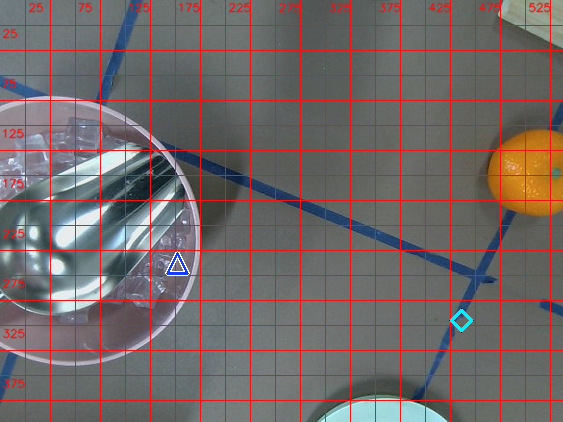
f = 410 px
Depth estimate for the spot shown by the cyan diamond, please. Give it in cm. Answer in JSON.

{"value_cm": 41.7}

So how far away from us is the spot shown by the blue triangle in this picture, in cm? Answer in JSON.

{"value_cm": 35.2}

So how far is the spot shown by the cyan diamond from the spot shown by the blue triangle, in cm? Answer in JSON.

{"value_cm": 28.9}

